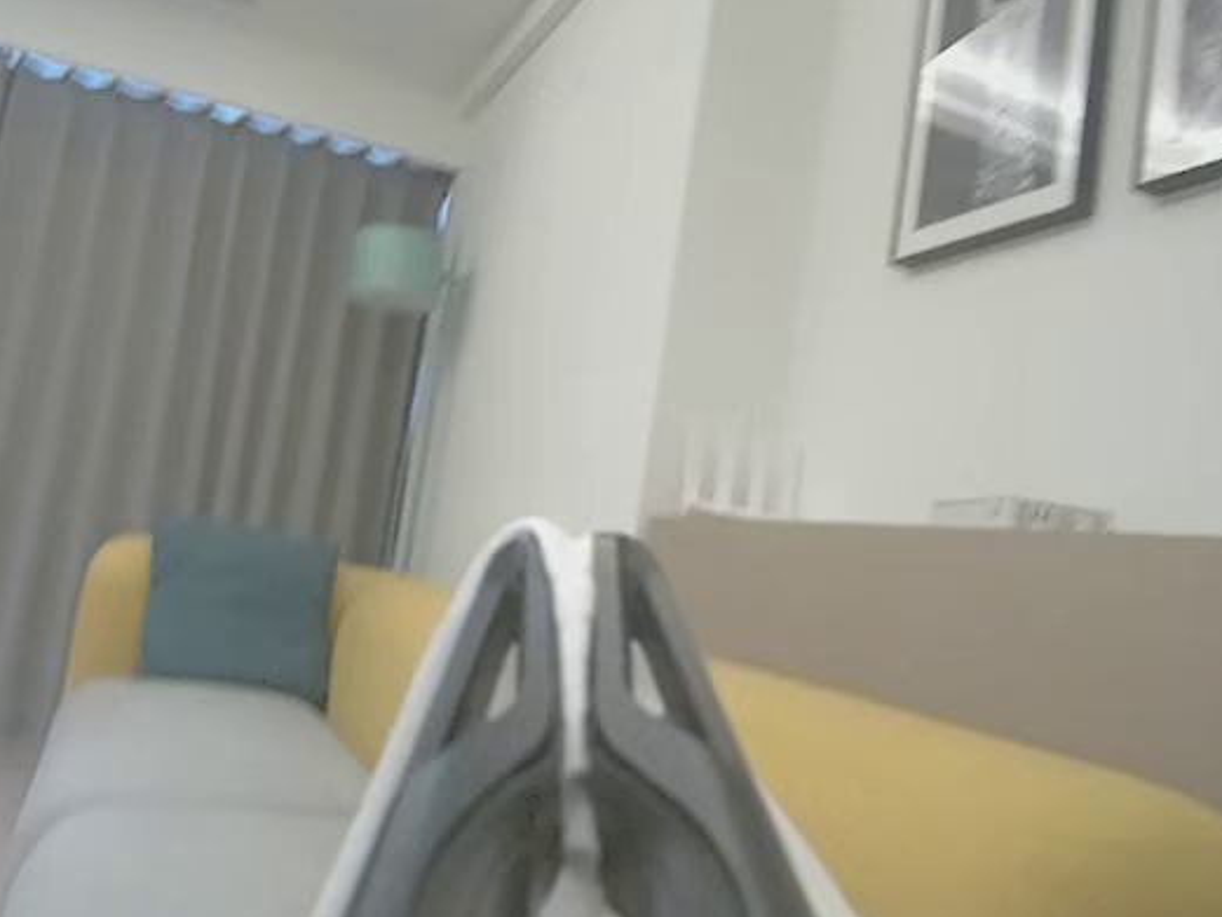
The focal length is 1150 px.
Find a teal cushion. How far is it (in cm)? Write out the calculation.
Position in the image: (235, 578)
Opposite edges: (149, 596), (327, 623)
Size in pixels = sqrt((327 - 149)^2 + (623 - 596)^2) = 180 px
Real size: about 43.0 cm
Depth = focal length * real size / size in pixels = 1150 * 43.0 / 180 = 274.7 cm
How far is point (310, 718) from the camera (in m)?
2.54
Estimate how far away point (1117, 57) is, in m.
1.53
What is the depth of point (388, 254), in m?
3.36
